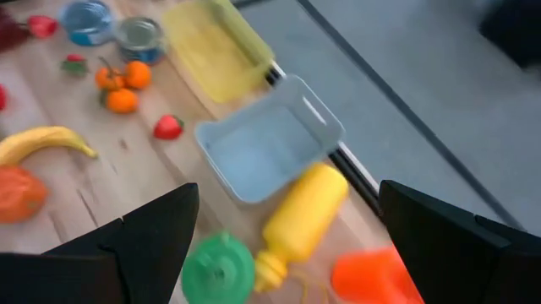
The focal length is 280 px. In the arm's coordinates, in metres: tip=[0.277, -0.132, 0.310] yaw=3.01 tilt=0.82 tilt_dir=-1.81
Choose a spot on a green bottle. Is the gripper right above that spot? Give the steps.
Green bottle: at (218, 271)
Going straight down, the gripper lands at: (250, 260)
Gap right in the image ≈ -0.034 m
Gap up in the image ≈ -0.022 m
Image right, in the arm's axes = (cos(yaw), sin(yaw)) = (cos(3.01), sin(3.01)) = (-0.991, 0.131)
Image up, in the arm's axes = (-sin(yaw), cos(yaw)) = (-0.131, -0.991)
Move = gap right × image right + gap up × image up = -0.034 × (-0.991, 0.131) + (-0.022) × (-0.131, -0.991) = (0.037, 0.017) m
Target = tip + move = (0.277, -0.132) + (0.037, 0.017) = (0.314, -0.115) m
Length of the move = √(0.037² + 0.017²) = 0.041 m
Lined up (within 0.02 m)? 0.041 ≥ 0.02, so no
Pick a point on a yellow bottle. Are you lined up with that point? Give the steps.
Yellow bottle: at (299, 222)
Going straight down, the gripper lands at: (250, 260)
Gap right in the image ≈ 0.060 m
Gap up in the image ≈ 0.043 m
Image right, in the arm's axes = (cos(yaw), sin(yaw)) = (cos(3.01), sin(3.01)) = (-0.991, 0.131)
Image up, in the arm's axes = (-sin(yaw), cos(yaw)) = (-0.131, -0.991)
Move = gap right × image right + gap up × image up = 0.060 × (-0.991, 0.131) + 0.043 × (-0.131, -0.991) = (-0.065, -0.035) m
Target = tip + move = (0.277, -0.132) + (-0.065, -0.035) = (0.212, -0.167) m
Length of the move = √((-0.065)² + (-0.035)²) = 0.074 m
Lined up (within 0.02 m)? 0.074 ≥ 0.02, so no
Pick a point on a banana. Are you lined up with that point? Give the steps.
Banana: at (40, 138)
Going straight down, the gripper lands at: (250, 260)
Gap right in the image ≈ -0.306 m
Gap up in the image ≈ 0.152 m
Image right, in the arm's axes = (cos(yaw), sin(yaw)) = (cos(3.01), sin(3.01)) = (-0.991, 0.131)
Image up, in the arm's axes = (-sin(yaw), cos(yaw)) = (-0.131, -0.991)
Move = gap right × image right + gap up × image up = -0.306 × (-0.991, 0.131) + 0.152 × (-0.131, -0.991) = (0.283, -0.191) m
Target = tip + move = (0.277, -0.132) + (0.283, -0.191) = (0.560, -0.323) m
Length of the move = √(0.283² + (-0.191)²) = 0.341 m
Lined up (within 0.02 m)? 0.341 ≥ 0.02, so no
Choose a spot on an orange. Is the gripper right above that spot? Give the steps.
Orange: at (138, 78)
Going straight down, the gripper lands at: (250, 260)
Gap right in the image ≈ -0.196 m
Gap up in the image ≈ 0.270 m
Image right, in the arm's axes = (cos(yaw), sin(yaw)) = (cos(3.01), sin(3.01)) = (-0.991, 0.131)
Image up, in the arm's axes = (-sin(yaw), cos(yaw)) = (-0.131, -0.991)
Move = gap right × image right + gap up × image up = -0.196 × (-0.991, 0.131) + 0.270 × (-0.131, -0.991) = (0.159, -0.293) m
Target = tip + move = (0.277, -0.132) + (0.159, -0.293) = (0.436, -0.425) m
Length of the move = √(0.159² + (-0.293)²) = 0.333 m
Lined up (within 0.02 m)? 0.333 ≥ 0.02, so no
